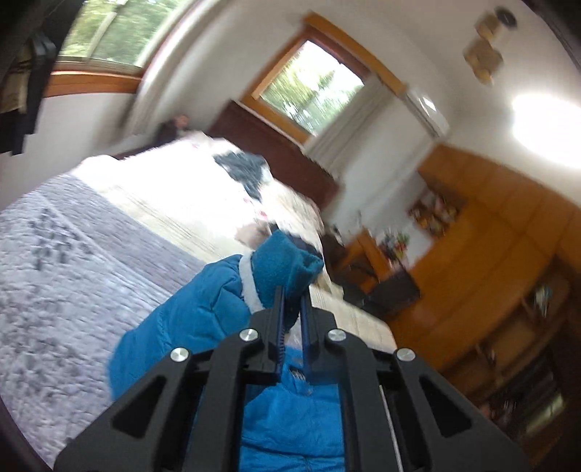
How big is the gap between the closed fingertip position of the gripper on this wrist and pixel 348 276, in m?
2.380

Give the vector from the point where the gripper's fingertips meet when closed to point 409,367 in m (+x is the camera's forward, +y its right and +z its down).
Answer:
(-0.075, 0.038, 0.009)

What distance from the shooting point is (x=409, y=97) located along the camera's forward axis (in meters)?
2.158

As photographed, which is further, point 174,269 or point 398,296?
point 398,296

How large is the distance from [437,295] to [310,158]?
7.033 feet

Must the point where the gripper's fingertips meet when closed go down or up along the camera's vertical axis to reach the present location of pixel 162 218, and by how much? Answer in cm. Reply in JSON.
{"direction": "up", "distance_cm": 8.7}

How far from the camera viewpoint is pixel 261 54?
2091 millimetres

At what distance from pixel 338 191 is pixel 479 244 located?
1.955 meters

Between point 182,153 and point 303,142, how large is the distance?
5.219ft

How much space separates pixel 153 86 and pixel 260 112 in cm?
149.9

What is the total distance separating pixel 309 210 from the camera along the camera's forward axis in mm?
2561

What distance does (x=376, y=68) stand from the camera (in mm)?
2047

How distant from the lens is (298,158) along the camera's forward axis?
106.25 inches

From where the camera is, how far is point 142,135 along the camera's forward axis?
1626mm

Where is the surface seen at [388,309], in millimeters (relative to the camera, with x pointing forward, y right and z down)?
(1843, 878, 705)

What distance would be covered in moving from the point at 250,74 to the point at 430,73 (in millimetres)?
2468

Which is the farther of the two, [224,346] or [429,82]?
[429,82]

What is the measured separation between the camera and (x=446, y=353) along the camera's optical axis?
48.11 inches

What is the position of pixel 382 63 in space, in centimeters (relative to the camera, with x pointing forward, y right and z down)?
(199.3, 112.8, -220.6)

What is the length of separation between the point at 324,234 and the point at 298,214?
533 mm

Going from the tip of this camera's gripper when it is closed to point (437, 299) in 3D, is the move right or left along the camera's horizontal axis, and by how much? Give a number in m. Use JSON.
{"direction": "right", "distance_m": 1.253}

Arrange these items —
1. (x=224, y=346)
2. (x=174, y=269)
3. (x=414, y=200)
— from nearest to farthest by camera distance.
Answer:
1. (x=224, y=346)
2. (x=174, y=269)
3. (x=414, y=200)

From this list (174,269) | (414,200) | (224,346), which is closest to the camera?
(224,346)

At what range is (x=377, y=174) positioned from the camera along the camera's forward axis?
2.822m

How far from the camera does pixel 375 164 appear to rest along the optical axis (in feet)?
9.050

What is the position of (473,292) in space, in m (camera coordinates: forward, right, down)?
(1.288, 1.443, 0.464)

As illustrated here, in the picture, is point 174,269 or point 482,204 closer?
point 174,269
